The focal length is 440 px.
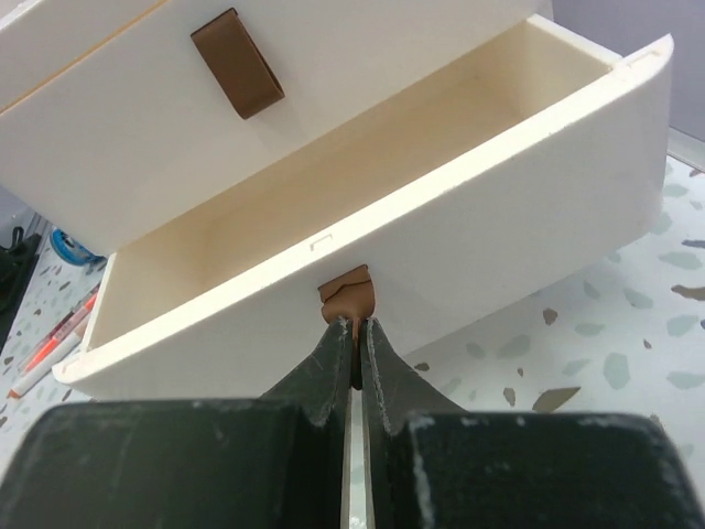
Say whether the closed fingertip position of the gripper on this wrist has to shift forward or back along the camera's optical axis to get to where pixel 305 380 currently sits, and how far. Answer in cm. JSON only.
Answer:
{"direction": "back", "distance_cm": 6.0}

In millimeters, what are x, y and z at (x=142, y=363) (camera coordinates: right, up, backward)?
(-80, -33, -157)

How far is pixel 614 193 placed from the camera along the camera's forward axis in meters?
0.153

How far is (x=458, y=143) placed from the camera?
10.24 inches

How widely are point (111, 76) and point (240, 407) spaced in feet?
0.594

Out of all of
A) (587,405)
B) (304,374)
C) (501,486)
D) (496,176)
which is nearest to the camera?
(501,486)

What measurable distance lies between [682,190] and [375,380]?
0.285m

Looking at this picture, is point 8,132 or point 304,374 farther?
point 8,132

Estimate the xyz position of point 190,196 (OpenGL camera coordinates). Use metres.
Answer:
(-0.082, 0.036, -0.207)

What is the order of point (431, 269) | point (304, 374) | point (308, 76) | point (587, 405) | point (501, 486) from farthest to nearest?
1. point (587, 405)
2. point (308, 76)
3. point (431, 269)
4. point (304, 374)
5. point (501, 486)

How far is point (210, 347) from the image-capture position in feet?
0.520

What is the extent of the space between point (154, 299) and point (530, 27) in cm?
22.6

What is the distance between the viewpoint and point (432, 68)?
0.621ft

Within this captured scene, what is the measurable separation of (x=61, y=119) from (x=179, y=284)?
0.111 meters

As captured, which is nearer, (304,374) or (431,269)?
(304,374)

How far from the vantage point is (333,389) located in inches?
3.30

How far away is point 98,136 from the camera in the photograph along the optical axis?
18.1cm

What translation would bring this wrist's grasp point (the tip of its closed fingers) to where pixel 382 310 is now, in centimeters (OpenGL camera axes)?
(1.0, 0.3, -1.8)

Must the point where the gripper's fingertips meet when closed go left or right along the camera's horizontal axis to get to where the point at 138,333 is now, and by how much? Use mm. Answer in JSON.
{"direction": "left", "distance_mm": 81}

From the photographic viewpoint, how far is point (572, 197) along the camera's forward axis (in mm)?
150

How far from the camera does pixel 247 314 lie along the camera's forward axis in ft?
0.497

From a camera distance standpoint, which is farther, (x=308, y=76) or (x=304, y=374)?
(x=308, y=76)

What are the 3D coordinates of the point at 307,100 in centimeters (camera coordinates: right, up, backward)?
(-2.3, 7.4, -18.7)

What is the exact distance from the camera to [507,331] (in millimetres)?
271

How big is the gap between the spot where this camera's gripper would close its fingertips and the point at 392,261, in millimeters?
25

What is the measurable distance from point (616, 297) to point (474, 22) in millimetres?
174

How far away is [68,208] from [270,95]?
115mm
